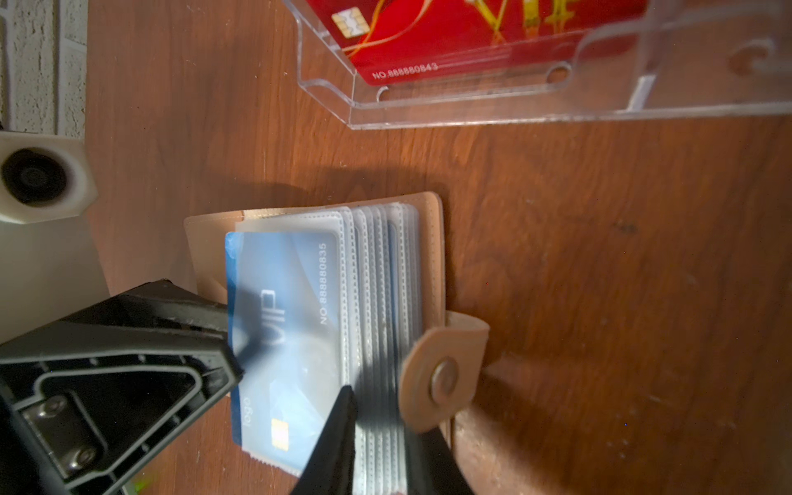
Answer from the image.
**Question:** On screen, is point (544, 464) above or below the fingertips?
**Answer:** Below.

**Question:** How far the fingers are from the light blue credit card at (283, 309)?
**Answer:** 4.9 cm.

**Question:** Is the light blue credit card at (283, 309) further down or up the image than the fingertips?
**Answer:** Up.

